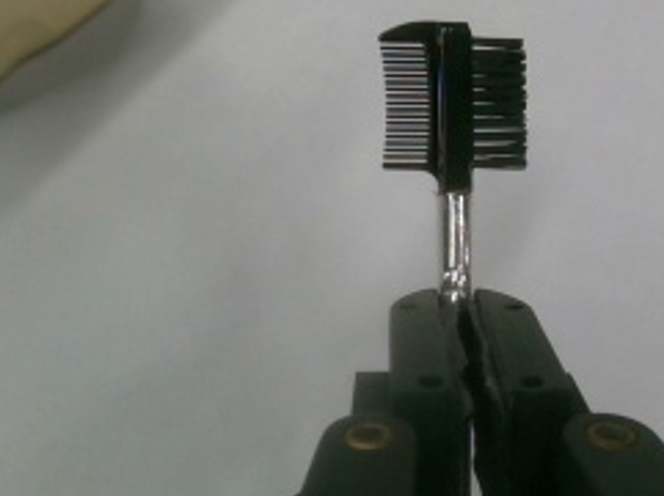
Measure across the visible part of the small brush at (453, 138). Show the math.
Physical size ≈ 4.8 cm
Edges: (453, 23), (453, 301)
Size in the image = 301 - 23 = 278 px
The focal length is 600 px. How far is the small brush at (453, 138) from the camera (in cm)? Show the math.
Distance from the camera = focal length × physical size / size in the image = 600 × 4.8 / 278 = 10.4 cm
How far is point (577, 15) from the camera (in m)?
0.195
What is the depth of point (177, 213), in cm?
15.9
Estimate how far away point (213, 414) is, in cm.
14.6
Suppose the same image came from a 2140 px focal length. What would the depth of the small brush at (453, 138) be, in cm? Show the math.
Distance from the camera = focal length × physical size / size in the image = 2140 × 4.8 / 278 = 36.9 cm
